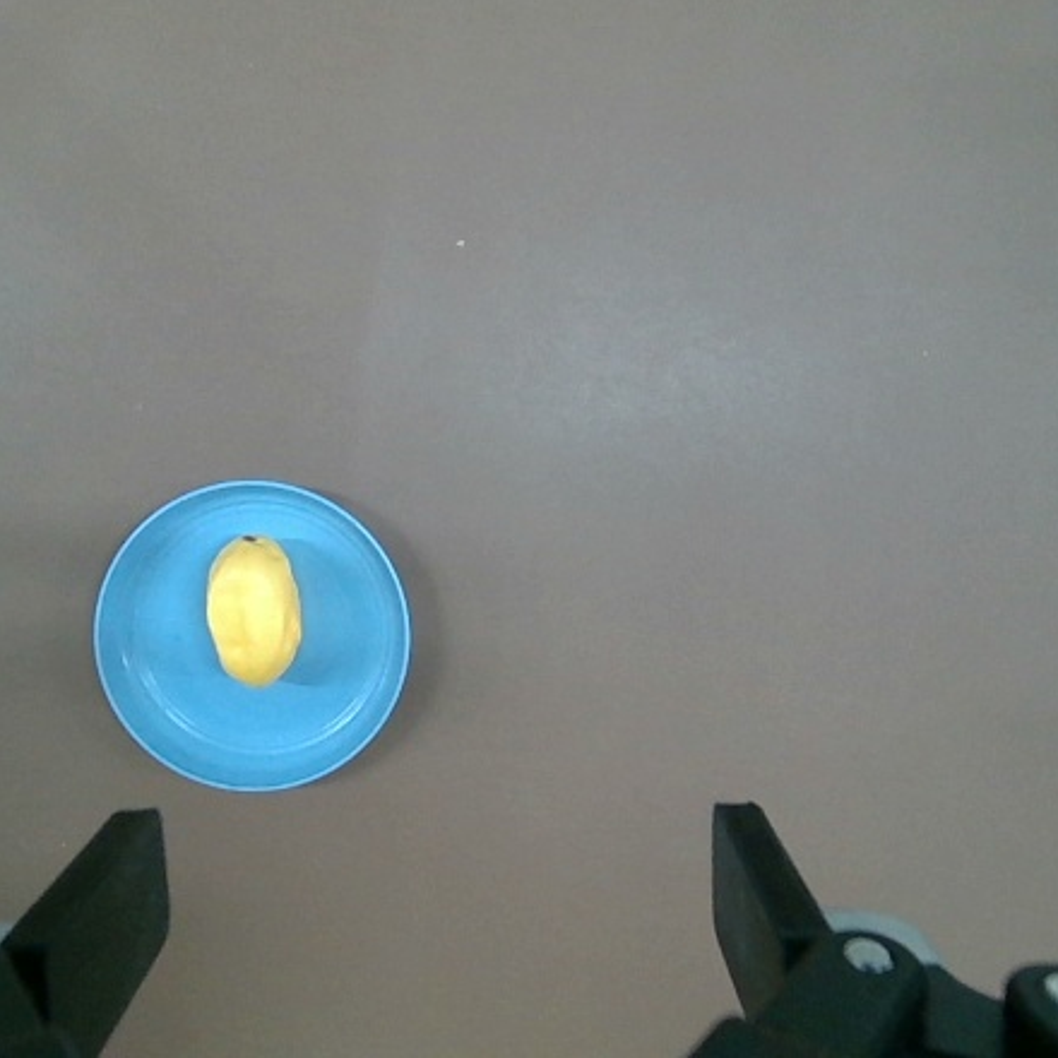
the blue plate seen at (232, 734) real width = 20 centimetres
